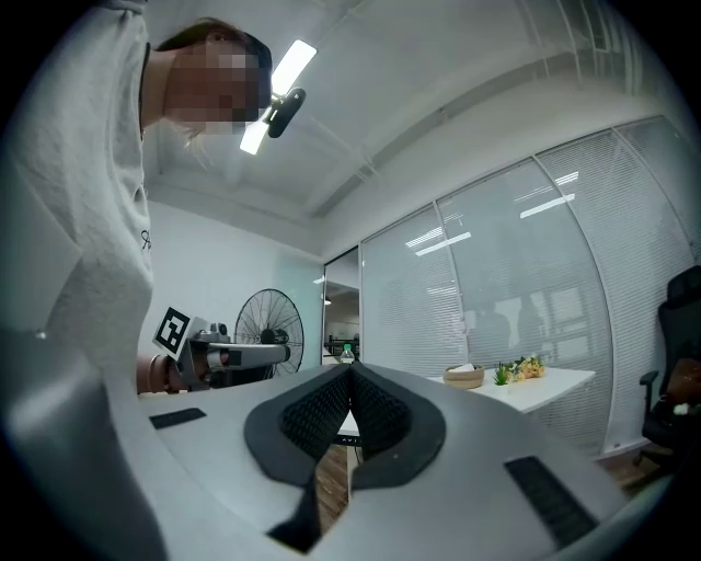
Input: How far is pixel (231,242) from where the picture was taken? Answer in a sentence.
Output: The distance between the lens and pixel (231,242) is 185 centimetres.
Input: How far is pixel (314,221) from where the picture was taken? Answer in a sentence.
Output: The distance between the lens and pixel (314,221) is 298 centimetres.
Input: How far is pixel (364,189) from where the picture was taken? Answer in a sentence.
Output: The distance between the lens and pixel (364,189) is 240 centimetres.
